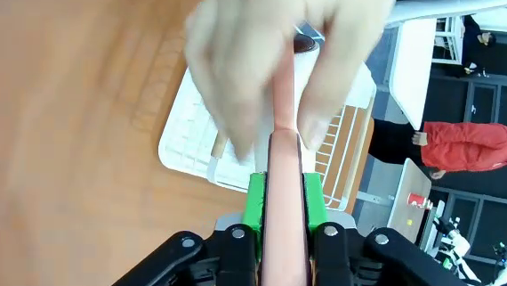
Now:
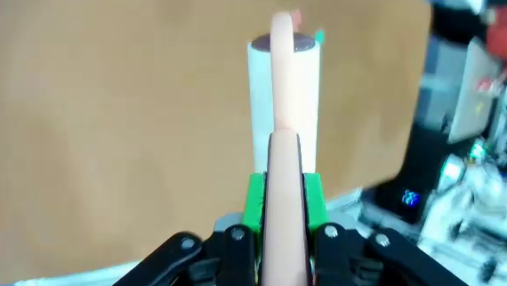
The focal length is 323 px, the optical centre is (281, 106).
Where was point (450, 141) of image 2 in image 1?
hidden
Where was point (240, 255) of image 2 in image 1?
on the gripper
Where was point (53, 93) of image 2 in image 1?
[42, 125]
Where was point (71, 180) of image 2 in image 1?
[37, 215]
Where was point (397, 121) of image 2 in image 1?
hidden
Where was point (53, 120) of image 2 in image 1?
[35, 152]
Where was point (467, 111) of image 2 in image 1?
[399, 222]
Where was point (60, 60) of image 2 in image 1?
[57, 96]
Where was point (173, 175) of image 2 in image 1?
[131, 236]
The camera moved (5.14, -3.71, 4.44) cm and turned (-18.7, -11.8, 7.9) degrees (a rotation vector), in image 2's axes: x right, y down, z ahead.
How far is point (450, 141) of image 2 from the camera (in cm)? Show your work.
In image 1: hidden, so can't triangulate
Depth ≈ 177.7 cm
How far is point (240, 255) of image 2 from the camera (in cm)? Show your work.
In image 1: it moves with the camera, so can't triangulate
Depth ≈ 9.7 cm
